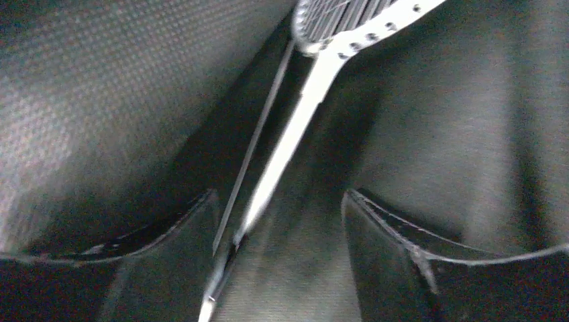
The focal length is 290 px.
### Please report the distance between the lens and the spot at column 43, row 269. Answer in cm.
4

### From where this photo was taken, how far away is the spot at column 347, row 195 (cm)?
14

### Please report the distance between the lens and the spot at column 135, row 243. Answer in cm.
8

